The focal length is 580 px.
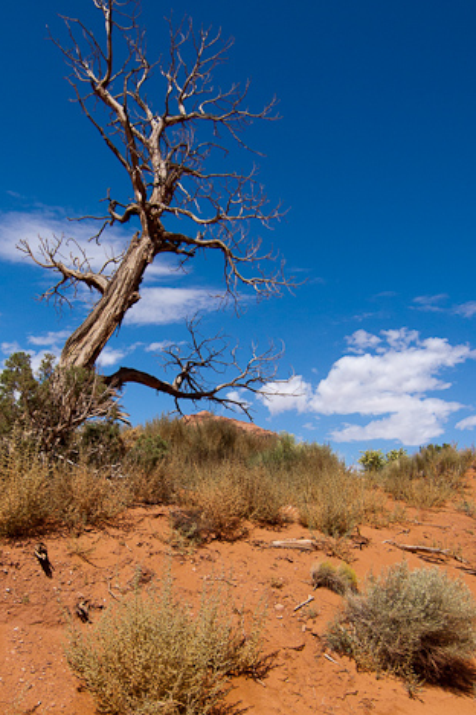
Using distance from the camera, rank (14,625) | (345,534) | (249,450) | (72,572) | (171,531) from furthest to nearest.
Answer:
1. (249,450)
2. (345,534)
3. (171,531)
4. (72,572)
5. (14,625)

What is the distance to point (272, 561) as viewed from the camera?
23.5 ft

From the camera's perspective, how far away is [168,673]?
4103 millimetres

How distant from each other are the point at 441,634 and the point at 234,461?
5.75 m

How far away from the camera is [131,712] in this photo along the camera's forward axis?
400cm

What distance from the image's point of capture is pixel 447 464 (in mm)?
15611

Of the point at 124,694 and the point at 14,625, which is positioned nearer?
the point at 124,694

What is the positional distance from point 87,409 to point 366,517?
517 centimetres

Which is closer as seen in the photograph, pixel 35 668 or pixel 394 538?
pixel 35 668

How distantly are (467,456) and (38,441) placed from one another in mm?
12665

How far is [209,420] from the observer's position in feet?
51.4

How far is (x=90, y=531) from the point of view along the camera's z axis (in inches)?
269

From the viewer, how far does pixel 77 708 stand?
411 cm

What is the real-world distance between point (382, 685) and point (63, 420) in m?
6.09

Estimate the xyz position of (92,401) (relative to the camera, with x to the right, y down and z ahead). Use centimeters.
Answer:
(-245, 79, 948)

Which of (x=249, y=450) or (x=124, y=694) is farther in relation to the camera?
(x=249, y=450)

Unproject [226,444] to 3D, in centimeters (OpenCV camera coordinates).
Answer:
(-31, 232, 1470)

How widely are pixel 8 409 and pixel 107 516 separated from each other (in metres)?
2.52

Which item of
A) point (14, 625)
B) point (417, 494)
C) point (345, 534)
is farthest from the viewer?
point (417, 494)

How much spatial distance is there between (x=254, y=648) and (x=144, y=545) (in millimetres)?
2209

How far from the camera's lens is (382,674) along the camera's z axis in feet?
17.7

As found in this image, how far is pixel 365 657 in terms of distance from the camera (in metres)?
5.48

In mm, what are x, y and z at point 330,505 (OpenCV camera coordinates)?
(1406, 2312, 8705)
